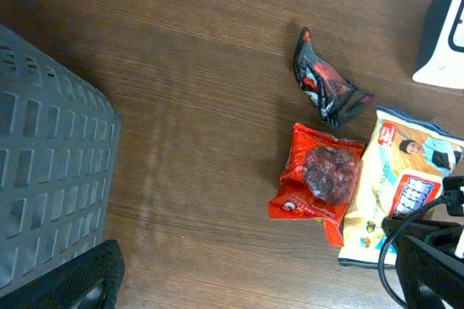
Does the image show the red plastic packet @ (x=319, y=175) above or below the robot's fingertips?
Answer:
Above.
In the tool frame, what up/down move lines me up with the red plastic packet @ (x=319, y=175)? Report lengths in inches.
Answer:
Down by 4.2 inches.
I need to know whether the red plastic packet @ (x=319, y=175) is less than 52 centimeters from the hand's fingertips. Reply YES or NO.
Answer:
YES.
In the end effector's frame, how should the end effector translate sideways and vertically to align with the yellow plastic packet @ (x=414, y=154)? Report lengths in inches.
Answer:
Right by 7.3 inches / down by 2.9 inches.
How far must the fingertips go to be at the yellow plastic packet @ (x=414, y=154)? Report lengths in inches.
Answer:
12.0 inches.
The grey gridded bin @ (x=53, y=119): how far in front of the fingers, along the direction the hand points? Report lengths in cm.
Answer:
14.1 centimeters.
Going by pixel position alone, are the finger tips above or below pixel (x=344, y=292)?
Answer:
Above.
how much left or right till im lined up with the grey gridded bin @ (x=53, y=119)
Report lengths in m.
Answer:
Left by 0.167 meters.
